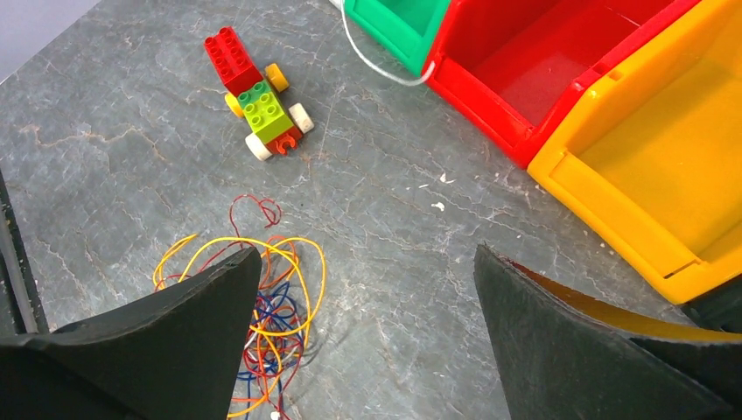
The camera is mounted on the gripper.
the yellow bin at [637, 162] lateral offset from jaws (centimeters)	19.8 right
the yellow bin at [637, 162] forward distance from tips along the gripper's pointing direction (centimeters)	12.0
